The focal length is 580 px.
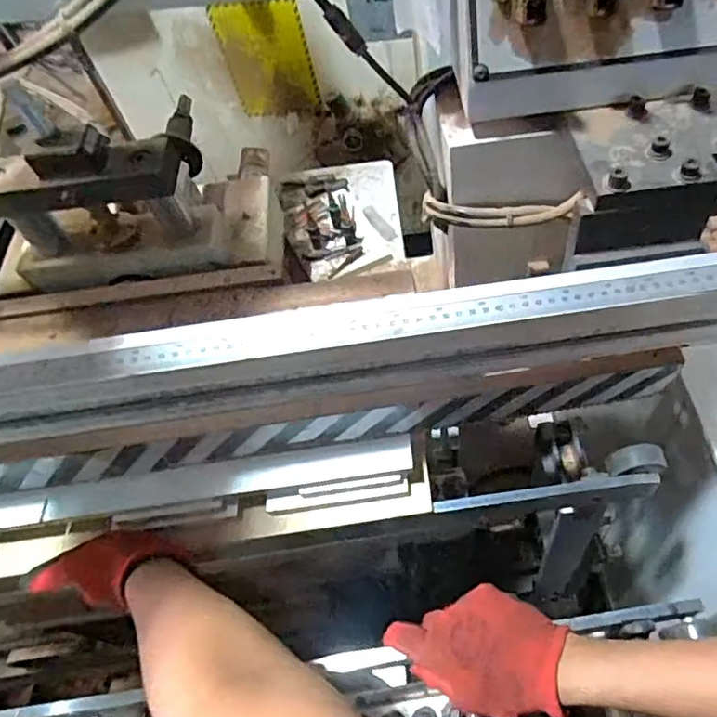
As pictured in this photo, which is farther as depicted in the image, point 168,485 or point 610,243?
point 168,485

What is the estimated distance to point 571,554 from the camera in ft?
2.998

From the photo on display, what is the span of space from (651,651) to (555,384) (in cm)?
22.2

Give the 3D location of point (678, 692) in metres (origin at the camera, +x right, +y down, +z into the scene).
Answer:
(0.227, 0.236, 0.379)

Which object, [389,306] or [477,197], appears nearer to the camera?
[389,306]

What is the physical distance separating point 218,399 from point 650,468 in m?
0.415

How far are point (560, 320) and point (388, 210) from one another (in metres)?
0.588

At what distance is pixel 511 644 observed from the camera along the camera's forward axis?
1.460 ft

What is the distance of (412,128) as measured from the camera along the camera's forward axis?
475mm

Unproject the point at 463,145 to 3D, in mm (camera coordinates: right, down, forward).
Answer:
(86, -167, 442)

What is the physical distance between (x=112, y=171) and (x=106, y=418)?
27.3 centimetres

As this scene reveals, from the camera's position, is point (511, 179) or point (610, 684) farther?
point (511, 179)

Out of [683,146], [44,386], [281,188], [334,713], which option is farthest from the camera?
[281,188]

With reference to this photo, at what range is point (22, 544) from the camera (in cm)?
61.2

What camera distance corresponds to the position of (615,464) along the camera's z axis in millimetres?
557

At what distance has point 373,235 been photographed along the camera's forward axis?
910 millimetres

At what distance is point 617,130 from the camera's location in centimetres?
39.6

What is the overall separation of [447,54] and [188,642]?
0.475m

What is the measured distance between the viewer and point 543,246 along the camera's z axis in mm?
569

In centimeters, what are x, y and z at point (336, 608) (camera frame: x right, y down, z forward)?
(-2.7, 41.9, 98.8)

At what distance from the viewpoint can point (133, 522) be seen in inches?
23.02

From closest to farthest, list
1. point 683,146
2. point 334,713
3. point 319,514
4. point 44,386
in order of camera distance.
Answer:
point 334,713, point 683,146, point 44,386, point 319,514

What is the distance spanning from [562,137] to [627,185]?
9.2cm
